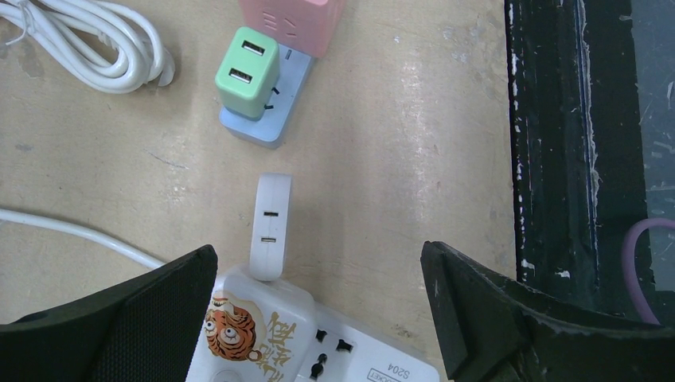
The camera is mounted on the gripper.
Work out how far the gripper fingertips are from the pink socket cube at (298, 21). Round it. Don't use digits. six inches
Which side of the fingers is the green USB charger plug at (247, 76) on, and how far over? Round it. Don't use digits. left two inches
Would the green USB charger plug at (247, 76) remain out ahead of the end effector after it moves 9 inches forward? no
